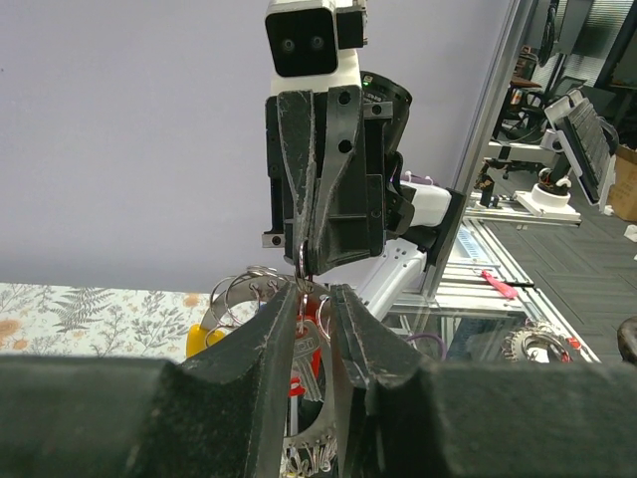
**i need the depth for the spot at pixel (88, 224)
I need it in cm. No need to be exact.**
74 cm.

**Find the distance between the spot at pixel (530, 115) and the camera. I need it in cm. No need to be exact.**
462 cm.

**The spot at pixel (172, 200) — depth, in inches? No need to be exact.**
29 in.

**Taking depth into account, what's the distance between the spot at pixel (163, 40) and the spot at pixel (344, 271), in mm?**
530 mm.

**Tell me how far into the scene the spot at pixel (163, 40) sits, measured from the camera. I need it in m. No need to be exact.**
0.59 m.

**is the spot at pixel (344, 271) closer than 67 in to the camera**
Yes.

